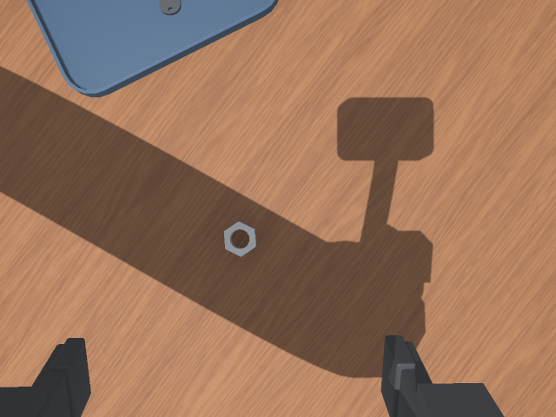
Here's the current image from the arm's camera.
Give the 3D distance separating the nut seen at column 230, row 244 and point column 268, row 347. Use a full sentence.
The distance separating the nut seen at column 230, row 244 and point column 268, row 347 is roughly 3.7 inches.
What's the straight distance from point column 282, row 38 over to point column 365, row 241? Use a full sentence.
A straight line from point column 282, row 38 to point column 365, row 241 would be 7.5 inches long.
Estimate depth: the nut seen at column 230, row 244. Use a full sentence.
Measured from the camera, the nut seen at column 230, row 244 is 18.3 inches away.
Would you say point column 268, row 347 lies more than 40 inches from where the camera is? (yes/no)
no
